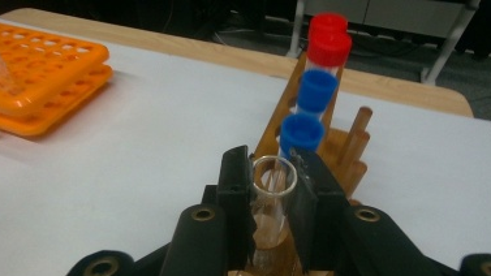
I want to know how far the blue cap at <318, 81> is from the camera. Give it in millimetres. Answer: 125 millimetres
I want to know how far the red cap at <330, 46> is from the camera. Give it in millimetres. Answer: 138 millimetres
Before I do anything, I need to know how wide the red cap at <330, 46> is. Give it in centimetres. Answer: 2.0 centimetres
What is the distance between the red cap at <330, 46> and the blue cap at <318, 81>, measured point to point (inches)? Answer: 1.0 inches
